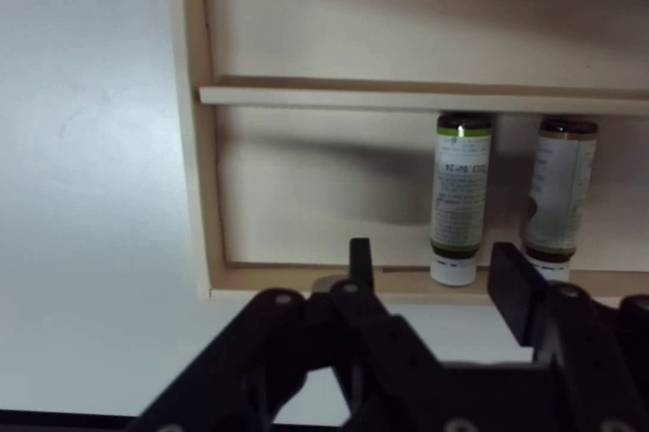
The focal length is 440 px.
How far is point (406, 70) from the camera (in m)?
0.197
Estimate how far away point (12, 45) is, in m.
0.187
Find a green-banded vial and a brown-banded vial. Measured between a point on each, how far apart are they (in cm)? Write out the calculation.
Green-banded vial: pixel (461, 186), depth ≈ 19.5 cm
Brown-banded vial: pixel (558, 192), depth ≈ 19.8 cm
Difference in the image plane ≈ 4.4 cm
Depth difference = 19.8 − 19.5 = 0.3 cm
Straight-line distance = √(difference in the image plane² + depth difference²) = √(4.4² + 0.3²) = 4.4 cm
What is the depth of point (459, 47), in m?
0.195
